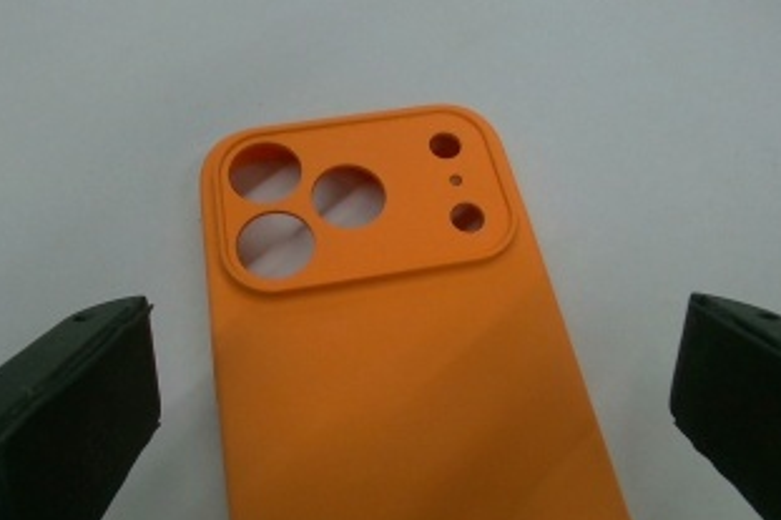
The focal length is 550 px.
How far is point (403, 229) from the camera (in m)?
0.124
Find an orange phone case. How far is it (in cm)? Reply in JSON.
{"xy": [403, 360], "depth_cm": 11.4}
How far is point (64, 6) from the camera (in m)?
0.163
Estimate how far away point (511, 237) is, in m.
0.123
